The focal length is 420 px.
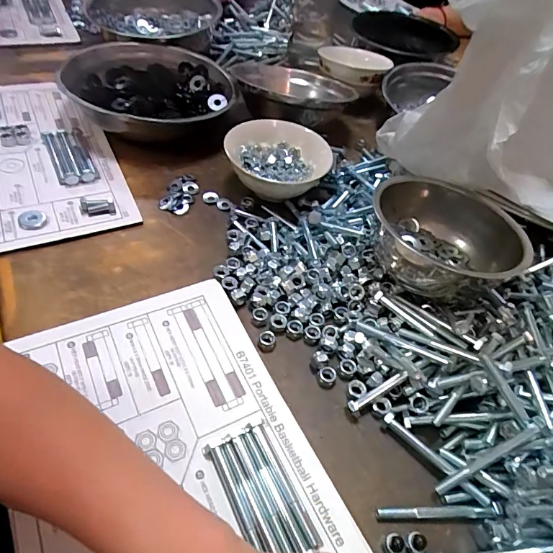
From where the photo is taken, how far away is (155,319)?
43.8 cm

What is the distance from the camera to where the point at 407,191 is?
528 millimetres

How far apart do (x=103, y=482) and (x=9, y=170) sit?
497 mm

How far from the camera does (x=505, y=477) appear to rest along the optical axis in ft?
1.218

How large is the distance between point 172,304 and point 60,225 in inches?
7.44

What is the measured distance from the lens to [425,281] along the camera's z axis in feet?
1.468

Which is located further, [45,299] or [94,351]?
[45,299]

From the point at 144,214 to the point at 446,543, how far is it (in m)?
0.481

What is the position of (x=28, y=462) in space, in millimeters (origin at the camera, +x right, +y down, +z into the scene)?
(-140, 105, 238)

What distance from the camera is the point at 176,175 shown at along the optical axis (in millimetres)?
614

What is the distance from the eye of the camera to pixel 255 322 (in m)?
0.463

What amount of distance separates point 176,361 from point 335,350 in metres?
0.165

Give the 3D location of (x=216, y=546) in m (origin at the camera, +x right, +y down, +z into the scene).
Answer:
(-0.034, 0.155, 0.241)

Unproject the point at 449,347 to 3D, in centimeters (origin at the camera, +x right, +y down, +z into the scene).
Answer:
(17.1, 7.0, 41.2)

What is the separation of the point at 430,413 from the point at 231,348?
0.669ft

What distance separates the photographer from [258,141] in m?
0.633

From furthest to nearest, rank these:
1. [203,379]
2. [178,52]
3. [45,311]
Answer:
[178,52], [45,311], [203,379]

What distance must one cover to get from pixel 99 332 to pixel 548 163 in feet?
1.442

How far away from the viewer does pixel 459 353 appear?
0.402 meters

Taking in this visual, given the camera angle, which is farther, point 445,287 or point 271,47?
point 271,47

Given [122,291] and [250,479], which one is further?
[122,291]

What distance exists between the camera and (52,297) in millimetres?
455

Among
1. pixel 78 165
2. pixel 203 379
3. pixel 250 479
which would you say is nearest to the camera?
pixel 250 479
